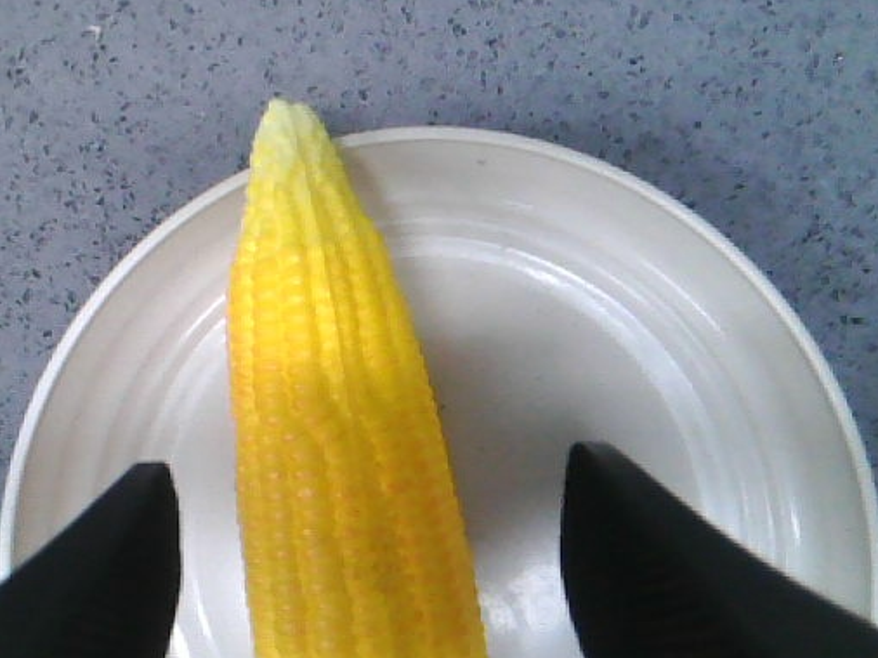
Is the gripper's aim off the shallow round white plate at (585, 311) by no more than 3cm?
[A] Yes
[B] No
B
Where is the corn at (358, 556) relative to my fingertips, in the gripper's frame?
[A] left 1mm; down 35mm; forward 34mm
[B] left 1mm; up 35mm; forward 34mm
A
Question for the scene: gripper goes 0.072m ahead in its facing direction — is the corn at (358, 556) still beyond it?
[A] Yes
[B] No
B
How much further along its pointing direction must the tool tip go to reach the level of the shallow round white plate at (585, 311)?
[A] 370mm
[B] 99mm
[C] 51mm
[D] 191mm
B
